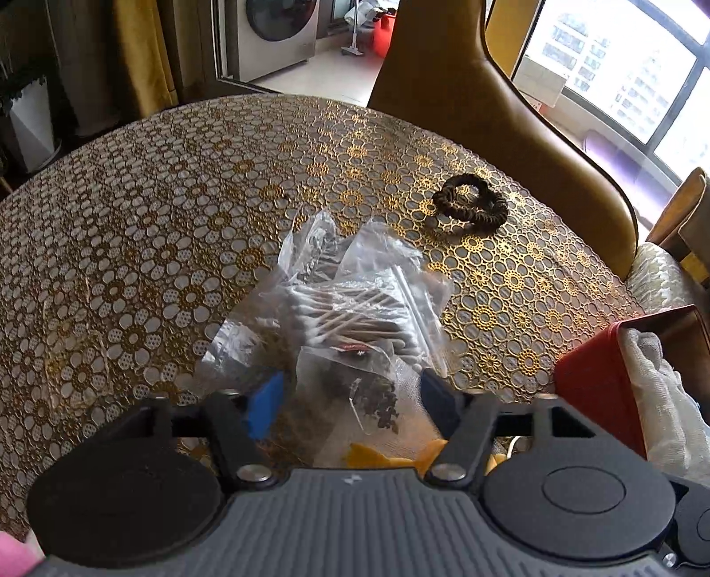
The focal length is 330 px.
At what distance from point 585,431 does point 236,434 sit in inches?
3.39

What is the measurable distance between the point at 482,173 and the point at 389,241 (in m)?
0.156

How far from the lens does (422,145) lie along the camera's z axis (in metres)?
0.309

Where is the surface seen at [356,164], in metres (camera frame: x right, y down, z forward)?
(0.005, -0.116, 0.279)

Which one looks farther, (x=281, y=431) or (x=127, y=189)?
(x=127, y=189)

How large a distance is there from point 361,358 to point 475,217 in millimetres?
160

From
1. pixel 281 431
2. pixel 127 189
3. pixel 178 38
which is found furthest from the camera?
pixel 178 38

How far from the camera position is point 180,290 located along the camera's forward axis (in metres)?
0.197

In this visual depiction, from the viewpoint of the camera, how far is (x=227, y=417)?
77 mm

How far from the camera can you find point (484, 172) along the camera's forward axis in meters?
0.303

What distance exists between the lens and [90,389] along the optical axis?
0.154 m

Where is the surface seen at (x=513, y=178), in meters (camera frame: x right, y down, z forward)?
(0.280, -0.202, 0.502)

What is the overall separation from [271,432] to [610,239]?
0.606 m

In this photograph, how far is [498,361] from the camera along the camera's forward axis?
0.652 feet

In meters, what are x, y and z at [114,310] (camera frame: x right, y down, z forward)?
(-0.160, 0.011, 0.183)

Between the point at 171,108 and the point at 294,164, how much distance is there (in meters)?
1.251

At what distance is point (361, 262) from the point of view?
0.204 metres

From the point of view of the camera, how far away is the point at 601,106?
4.611 feet

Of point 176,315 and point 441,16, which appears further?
point 441,16

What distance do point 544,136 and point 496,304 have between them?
426 millimetres

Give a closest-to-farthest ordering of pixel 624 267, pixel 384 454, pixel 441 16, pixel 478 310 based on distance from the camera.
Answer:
1. pixel 384 454
2. pixel 478 310
3. pixel 441 16
4. pixel 624 267

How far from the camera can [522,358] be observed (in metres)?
0.201

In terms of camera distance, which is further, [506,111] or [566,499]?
[506,111]
